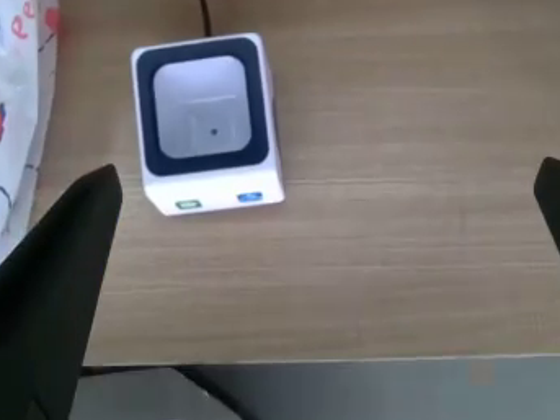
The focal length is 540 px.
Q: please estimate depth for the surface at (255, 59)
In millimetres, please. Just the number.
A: 364
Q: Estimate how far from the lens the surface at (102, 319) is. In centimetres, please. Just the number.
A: 40.0
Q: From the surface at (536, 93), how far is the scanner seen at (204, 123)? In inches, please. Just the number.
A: 10.3
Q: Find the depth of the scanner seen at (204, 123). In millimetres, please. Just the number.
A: 364
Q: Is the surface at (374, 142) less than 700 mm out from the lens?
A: Yes.
